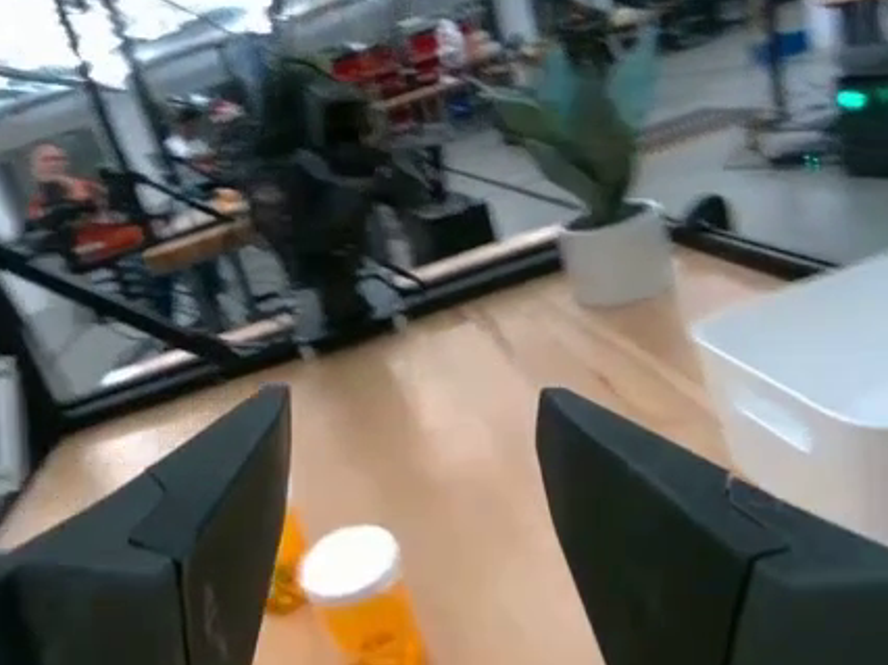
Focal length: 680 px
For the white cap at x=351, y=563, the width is 4.6 centimeters.
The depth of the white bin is 38.5 centimeters.
